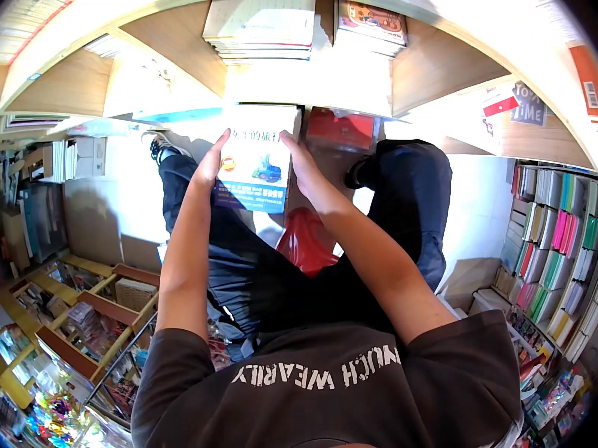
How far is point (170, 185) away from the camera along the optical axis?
0.691m

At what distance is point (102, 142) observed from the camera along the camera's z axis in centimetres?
80.2

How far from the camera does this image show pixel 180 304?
0.299m

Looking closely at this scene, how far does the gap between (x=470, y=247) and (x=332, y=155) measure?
3.134 feet

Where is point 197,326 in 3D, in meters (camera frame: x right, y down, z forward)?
(-0.149, 0.153, 0.293)

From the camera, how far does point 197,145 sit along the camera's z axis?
2.968 feet

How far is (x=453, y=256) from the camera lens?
3.524 feet

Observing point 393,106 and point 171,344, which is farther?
point 393,106

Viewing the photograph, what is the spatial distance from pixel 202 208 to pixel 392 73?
53.5cm

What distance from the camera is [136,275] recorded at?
944 millimetres

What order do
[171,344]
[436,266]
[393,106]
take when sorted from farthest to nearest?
[393,106], [436,266], [171,344]

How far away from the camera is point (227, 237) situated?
1.826 ft

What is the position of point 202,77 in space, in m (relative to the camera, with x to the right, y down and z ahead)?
(-0.167, -0.264, 0.325)

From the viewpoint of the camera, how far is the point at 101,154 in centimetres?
83.5

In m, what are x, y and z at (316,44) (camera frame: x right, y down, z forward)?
(0.049, -0.417, 0.412)

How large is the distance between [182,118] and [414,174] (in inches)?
28.03

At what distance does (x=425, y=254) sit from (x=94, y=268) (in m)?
1.517

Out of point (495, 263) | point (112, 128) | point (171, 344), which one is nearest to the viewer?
point (171, 344)

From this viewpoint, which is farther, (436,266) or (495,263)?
(495,263)

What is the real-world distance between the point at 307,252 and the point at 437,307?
451mm

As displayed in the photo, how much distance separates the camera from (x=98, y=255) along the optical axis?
42.49 inches

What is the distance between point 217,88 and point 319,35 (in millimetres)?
272
